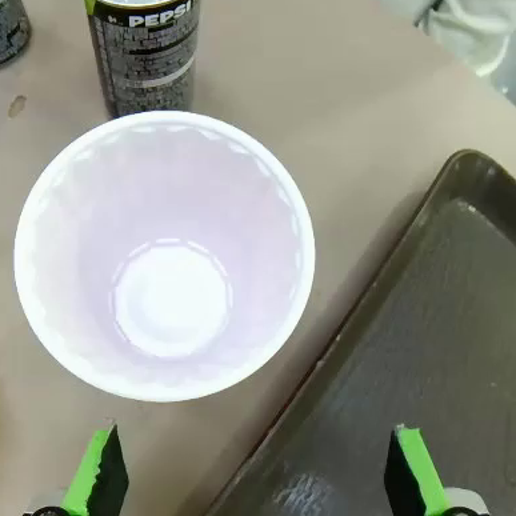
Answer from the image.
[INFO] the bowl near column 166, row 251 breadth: 4 inches.
